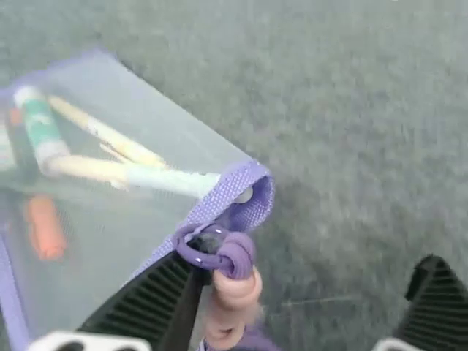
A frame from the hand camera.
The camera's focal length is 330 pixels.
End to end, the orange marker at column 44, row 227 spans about 38 millimetres.
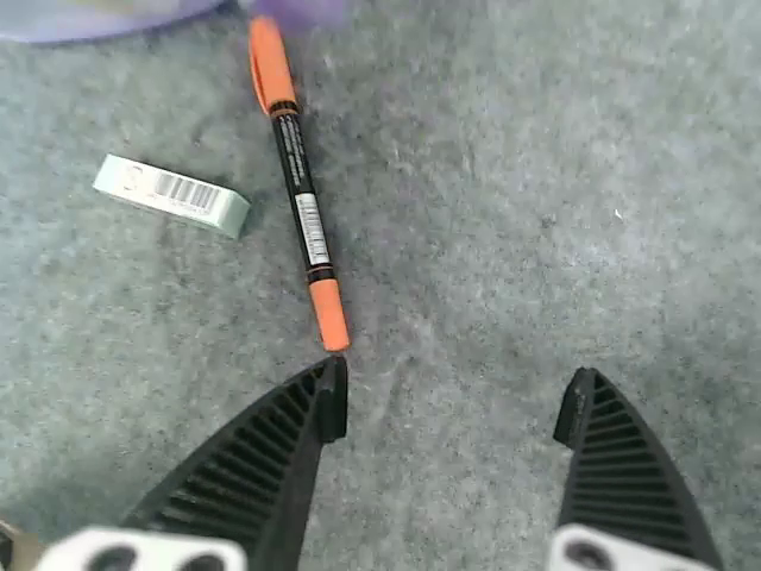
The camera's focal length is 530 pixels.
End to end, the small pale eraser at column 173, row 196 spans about 62 millimetres.
